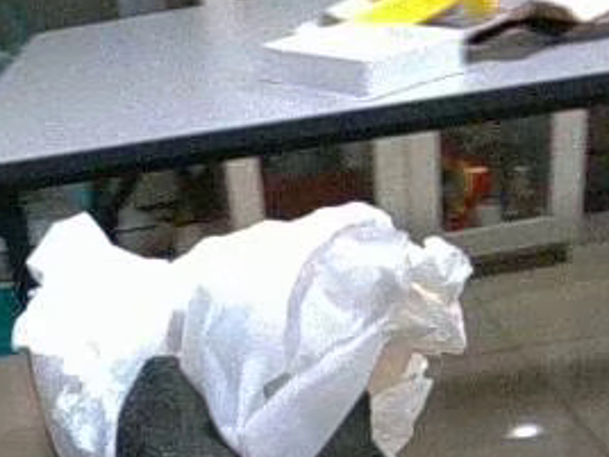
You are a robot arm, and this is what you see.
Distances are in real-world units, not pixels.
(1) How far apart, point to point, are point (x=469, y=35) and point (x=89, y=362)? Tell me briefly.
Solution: Straight-line distance, point (x=469, y=35) to point (x=89, y=362): 77.7 cm.
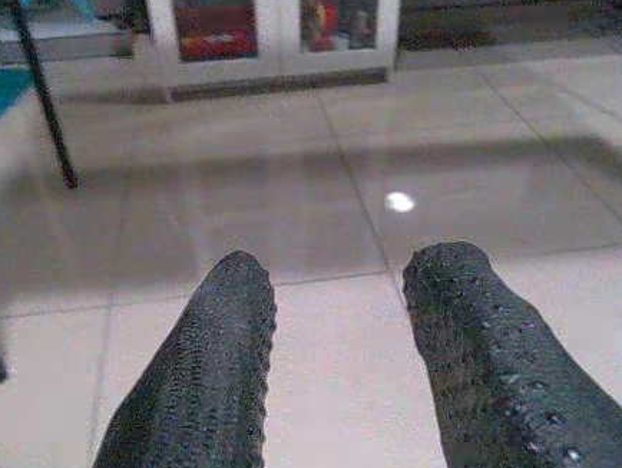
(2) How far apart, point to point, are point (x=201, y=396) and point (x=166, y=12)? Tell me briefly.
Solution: Straight-line distance, point (x=201, y=396) to point (x=166, y=12): 167.5 cm.
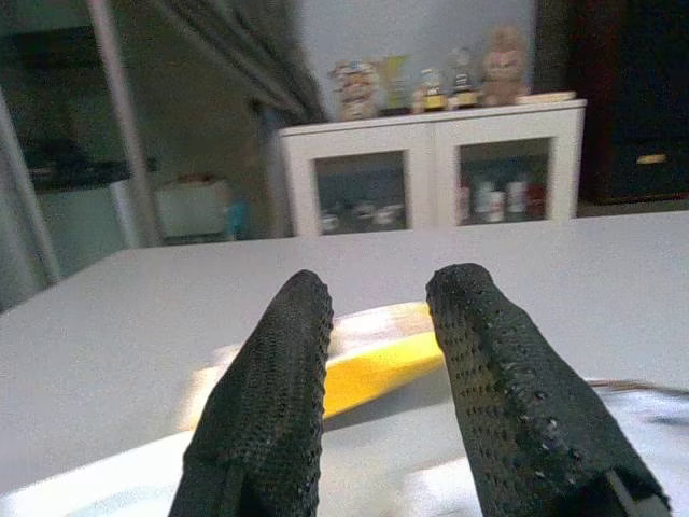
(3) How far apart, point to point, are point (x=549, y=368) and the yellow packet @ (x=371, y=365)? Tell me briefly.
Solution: Straight-line distance, point (x=549, y=368) to the yellow packet @ (x=371, y=365): 23.8 cm.
